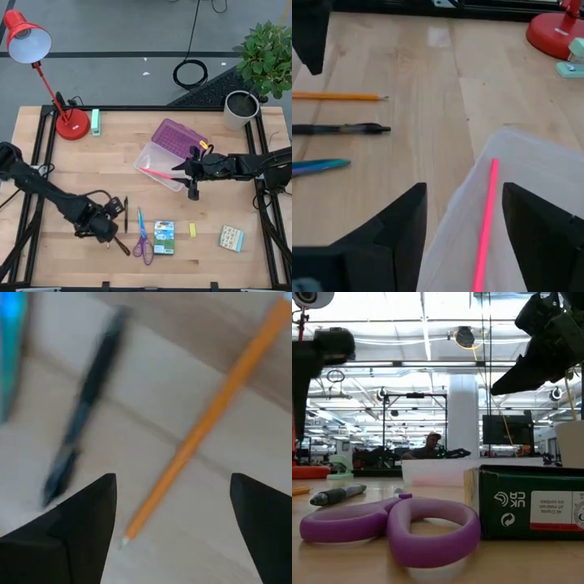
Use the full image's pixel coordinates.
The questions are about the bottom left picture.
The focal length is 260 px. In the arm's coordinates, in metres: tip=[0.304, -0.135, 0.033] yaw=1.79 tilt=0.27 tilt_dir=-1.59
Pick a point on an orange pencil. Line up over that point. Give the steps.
Orange pencil: at (205, 421)
Going straight down, the gripper lands at: (188, 454)
Offset right in the image ≈ 0.008 m
Offset up in the image ≈ 0.020 m
Image right, in the arm's axes = (cos(yaw), sin(yaw)) = (cos(1.79), sin(1.79)) = (-0.217, 0.976)
Image up, in the arm's axes = (-sin(yaw), cos(yaw)) = (-0.976, -0.217)
Move = offset right × image right + offset up × image up = 0.008 × (-0.217, 0.976) + 0.020 × (-0.976, -0.217) = (-0.021, 0.003) m
New position = tip + move = (0.304, -0.135) + (-0.021, 0.003) = (0.283, -0.132) m
Length of the move = √((-0.021)² + 0.003²) = 0.021 m
Lined up before moving (within 0.02 m)? 0.021 ≥ 0.02, so no
